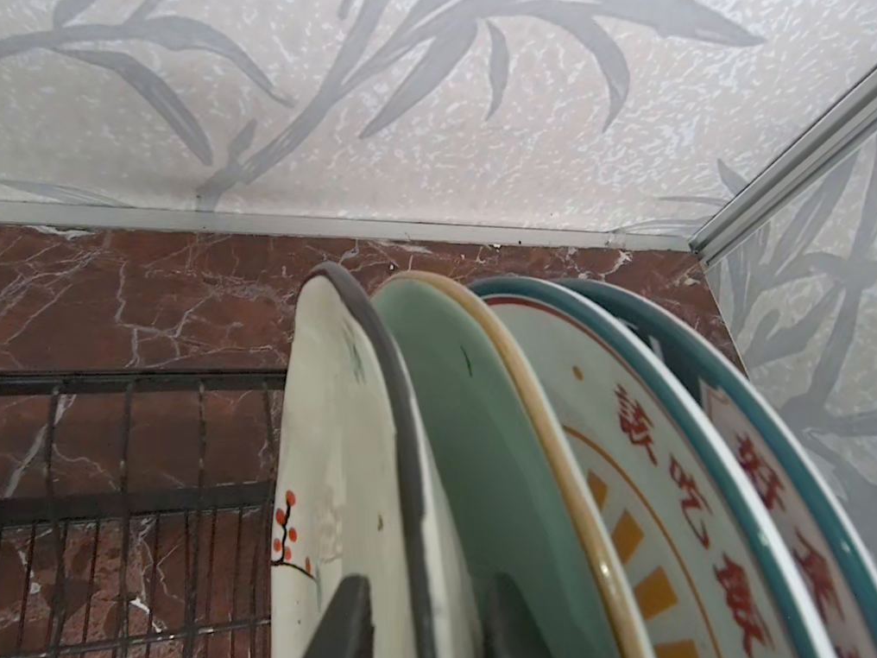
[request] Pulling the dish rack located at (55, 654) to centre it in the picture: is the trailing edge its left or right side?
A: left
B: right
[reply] A
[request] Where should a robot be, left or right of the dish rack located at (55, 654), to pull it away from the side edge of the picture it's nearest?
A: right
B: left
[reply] A
